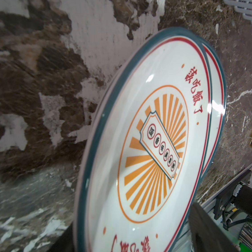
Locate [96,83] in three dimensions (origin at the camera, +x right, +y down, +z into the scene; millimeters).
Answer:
(-22, -31, 122)

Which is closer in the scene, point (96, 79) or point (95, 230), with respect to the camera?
point (95, 230)

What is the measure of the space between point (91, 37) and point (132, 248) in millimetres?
158

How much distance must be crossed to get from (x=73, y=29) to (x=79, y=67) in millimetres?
23

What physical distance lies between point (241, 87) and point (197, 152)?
0.558 ft

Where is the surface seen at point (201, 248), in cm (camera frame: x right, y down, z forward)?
(4.1, 6.1, 7.6)

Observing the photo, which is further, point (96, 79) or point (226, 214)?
point (226, 214)

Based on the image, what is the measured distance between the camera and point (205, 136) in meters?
0.196

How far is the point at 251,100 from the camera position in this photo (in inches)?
11.84

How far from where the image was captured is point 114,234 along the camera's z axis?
0.354ft

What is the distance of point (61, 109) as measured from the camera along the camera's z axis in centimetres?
11.4

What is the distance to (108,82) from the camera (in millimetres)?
126

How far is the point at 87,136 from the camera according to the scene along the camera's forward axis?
130mm

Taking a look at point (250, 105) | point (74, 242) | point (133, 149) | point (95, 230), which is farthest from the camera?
point (250, 105)

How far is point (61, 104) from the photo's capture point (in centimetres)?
11.3

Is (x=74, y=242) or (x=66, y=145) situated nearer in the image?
(x=74, y=242)

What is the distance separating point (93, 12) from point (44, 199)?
13.7cm

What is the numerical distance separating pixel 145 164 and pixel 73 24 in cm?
11.0

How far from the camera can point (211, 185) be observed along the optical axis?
307 millimetres

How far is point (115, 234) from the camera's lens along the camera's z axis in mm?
109

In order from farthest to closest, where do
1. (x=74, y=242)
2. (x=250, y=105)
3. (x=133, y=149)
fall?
(x=250, y=105)
(x=133, y=149)
(x=74, y=242)

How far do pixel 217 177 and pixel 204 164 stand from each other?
13.9 centimetres

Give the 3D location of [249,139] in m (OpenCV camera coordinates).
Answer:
(0.329, 0.034, 0.365)
